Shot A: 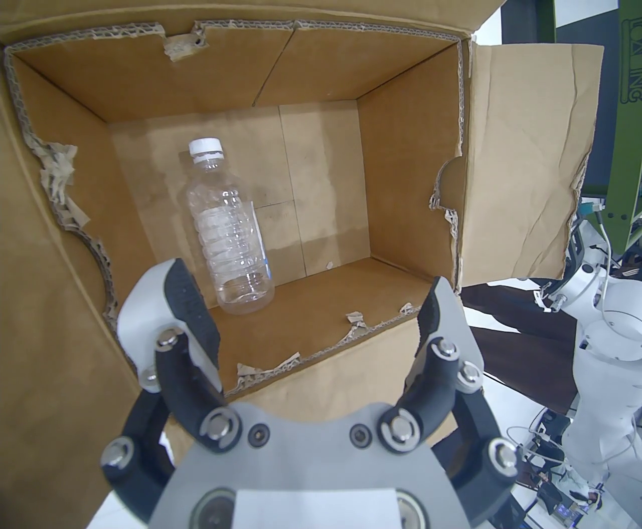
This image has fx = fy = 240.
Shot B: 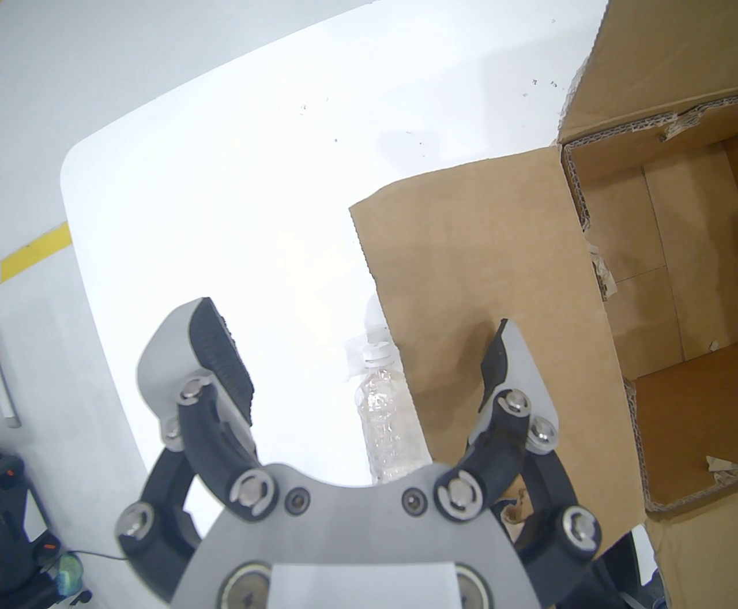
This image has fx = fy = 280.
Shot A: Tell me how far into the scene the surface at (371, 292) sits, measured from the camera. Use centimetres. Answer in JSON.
{"result_cm": 28.4}
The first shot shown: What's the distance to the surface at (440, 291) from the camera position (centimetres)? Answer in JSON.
{"result_cm": 11.3}
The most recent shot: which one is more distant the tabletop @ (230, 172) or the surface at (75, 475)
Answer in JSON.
{"result": "surface at (75, 475)"}
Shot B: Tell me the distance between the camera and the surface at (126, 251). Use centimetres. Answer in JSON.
{"result_cm": 35.2}
